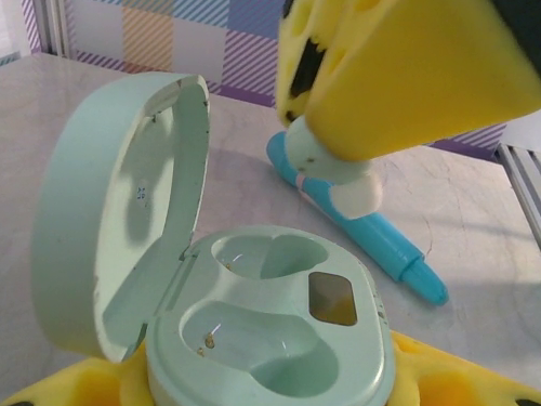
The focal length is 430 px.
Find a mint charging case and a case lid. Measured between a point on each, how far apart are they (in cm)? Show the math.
Mint charging case: pixel (259, 319), depth ≈ 7.1 cm
Case lid: pixel (129, 129), depth ≈ 5.1 cm
Difference across the image ≈ 3.2 cm
Depth difference = 7.1 - 5.1 = 2.0 cm
Straight-line distance = √(difference across the image² + depth difference²) = √(3.2² + 2.0²) = 3.8 cm
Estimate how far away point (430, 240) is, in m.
0.410
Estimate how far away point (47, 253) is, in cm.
4.6
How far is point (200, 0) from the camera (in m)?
0.636
